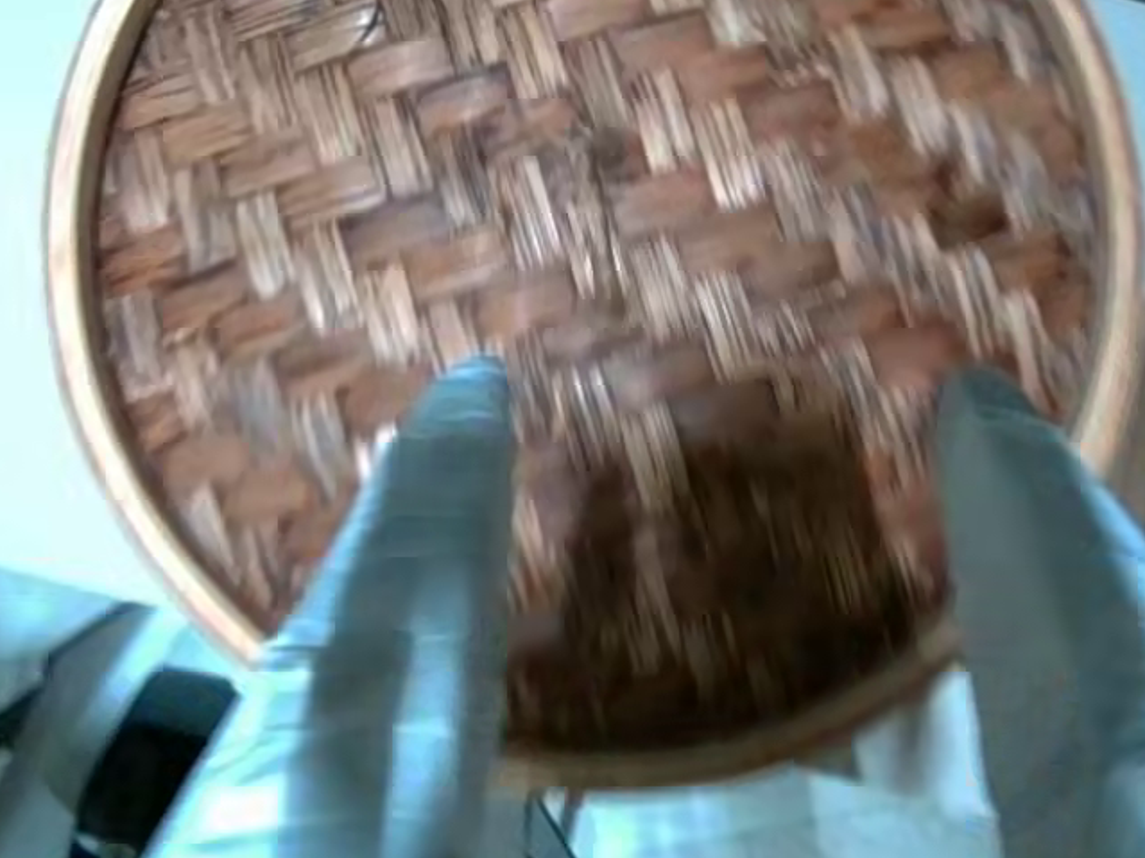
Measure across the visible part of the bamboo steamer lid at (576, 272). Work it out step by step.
Physical size ≈ 27.3 cm
Opposite edges: (51, 272), (1136, 272)
Size in the image = 1136 − 51 = 1085 px
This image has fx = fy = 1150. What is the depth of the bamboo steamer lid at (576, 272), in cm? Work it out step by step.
Distance from the camera = focal length × physical size / size in the image = 1150 × 27.3 / 1085 = 28.9 cm
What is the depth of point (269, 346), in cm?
29.9
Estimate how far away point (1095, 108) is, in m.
0.285
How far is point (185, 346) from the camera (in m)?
0.298
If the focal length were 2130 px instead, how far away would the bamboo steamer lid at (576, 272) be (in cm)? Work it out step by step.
Distance from the camera = focal length × physical size / size in the image = 2130 × 27.3 / 1085 = 53.6 cm
